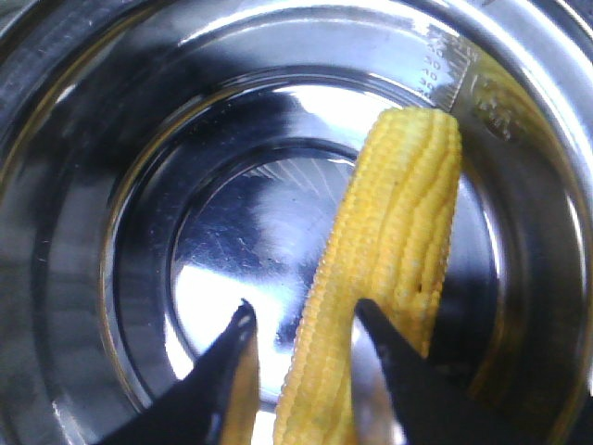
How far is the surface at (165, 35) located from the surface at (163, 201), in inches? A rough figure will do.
3
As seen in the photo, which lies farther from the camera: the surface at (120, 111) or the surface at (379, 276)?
surface at (120, 111)
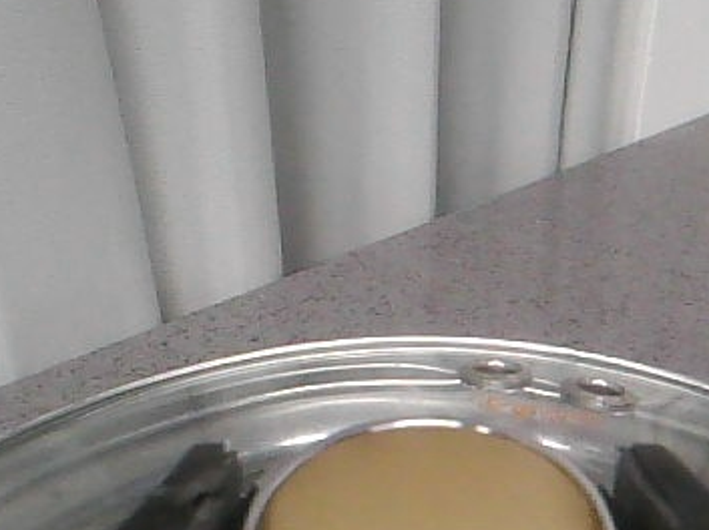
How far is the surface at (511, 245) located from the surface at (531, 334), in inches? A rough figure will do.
4
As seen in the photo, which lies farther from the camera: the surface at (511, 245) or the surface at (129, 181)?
surface at (511, 245)
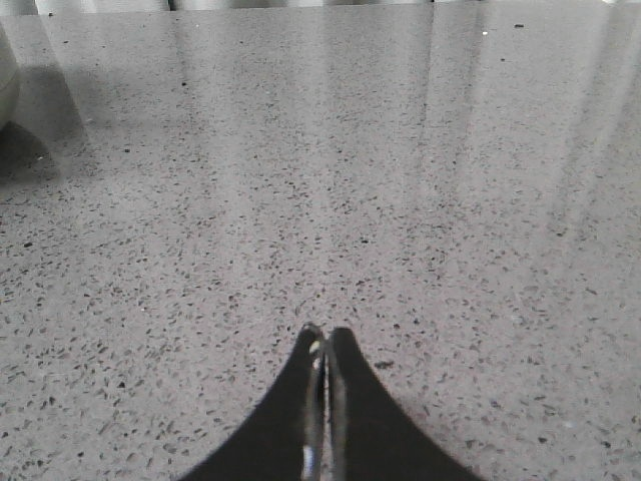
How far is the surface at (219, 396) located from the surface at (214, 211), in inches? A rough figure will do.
4
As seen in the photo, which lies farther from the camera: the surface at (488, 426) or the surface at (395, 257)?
surface at (395, 257)
